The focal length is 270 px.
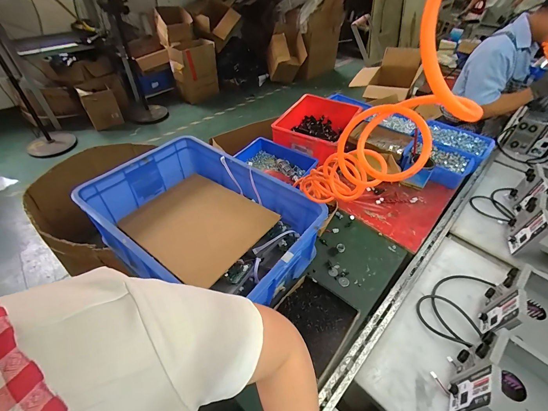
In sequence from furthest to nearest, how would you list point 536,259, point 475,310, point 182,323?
point 536,259, point 475,310, point 182,323

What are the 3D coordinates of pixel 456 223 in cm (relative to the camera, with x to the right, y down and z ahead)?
(66.3, 6.6, 97.4)

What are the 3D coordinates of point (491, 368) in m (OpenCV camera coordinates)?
(0.410, 0.307, 0.507)

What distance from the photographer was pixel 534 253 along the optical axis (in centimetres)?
83.2

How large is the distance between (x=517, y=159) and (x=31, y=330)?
5.752 ft

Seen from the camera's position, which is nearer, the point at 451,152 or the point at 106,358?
the point at 106,358

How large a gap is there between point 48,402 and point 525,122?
176.2cm

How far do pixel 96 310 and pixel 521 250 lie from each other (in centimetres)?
110.5

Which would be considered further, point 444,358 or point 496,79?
point 496,79

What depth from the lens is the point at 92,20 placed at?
2138 mm

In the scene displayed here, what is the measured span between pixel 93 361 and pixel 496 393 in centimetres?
64.1

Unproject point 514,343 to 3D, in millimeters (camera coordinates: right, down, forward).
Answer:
(497, 285, 555)

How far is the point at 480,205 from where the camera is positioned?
1.044 metres

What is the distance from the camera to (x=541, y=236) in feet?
2.554

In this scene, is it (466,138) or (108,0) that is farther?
(108,0)

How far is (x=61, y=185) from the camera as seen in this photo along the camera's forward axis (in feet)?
3.997

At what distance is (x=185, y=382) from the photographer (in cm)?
18.0

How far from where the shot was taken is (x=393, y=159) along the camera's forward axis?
1.139 metres

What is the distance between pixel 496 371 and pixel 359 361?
0.864ft

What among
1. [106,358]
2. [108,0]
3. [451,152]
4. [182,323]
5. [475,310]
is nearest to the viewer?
[106,358]

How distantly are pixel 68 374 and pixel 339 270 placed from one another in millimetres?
747

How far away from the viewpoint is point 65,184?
1.229m

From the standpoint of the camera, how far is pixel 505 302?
2.129 ft
